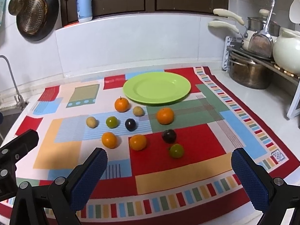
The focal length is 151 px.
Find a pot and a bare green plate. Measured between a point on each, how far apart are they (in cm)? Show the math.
Pot: at (250, 72), depth ≈ 49.6 cm
Bare green plate: at (157, 87), depth ≈ 49.8 cm
Offset across the image ≈ 35.0 cm
Depth offset = 49.8 − 49.6 = 0.2 cm
Distance = √(offset across the image² + depth offset²) = √(35.0² + 0.2²) = 35.0 cm
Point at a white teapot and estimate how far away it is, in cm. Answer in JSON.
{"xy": [293, 53], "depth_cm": 29.5}
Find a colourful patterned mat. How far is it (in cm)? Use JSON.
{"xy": [186, 170], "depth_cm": 24.8}
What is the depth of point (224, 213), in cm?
17.4
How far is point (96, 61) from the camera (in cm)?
52.6
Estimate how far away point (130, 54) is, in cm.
55.0
